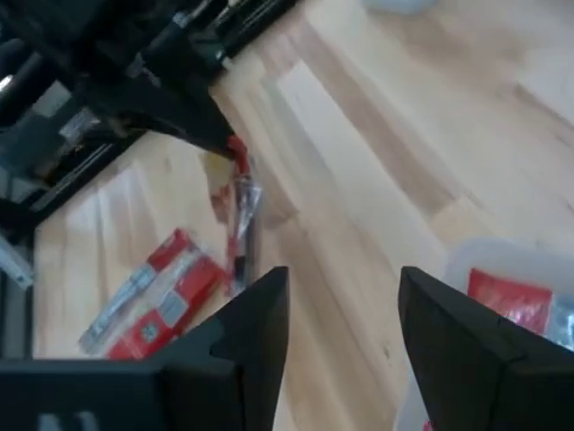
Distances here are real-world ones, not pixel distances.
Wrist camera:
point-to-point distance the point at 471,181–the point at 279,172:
19 cm.
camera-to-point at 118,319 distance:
42 cm.
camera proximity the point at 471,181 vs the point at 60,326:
The point at 471,181.
